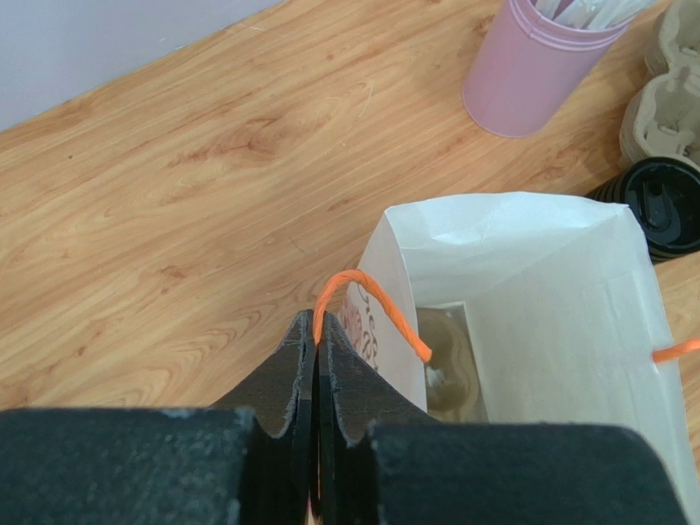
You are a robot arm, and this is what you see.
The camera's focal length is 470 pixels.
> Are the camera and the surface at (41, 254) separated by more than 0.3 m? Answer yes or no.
yes
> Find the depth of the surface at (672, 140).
0.518 m
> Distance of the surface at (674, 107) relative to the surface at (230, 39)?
0.484 m
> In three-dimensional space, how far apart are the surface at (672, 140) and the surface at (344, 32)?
0.375 m
